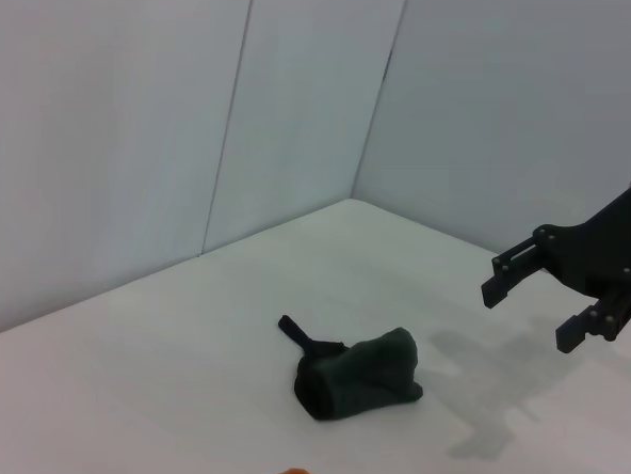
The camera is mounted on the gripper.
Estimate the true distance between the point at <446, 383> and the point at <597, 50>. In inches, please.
~19.5 inches
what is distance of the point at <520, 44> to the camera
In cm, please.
~86.2 centimeters
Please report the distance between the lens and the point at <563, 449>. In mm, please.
~534 millimeters
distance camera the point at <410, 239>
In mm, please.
~901 millimeters
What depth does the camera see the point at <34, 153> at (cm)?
~46.0 centimeters
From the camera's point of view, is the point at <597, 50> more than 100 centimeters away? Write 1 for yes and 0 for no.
0
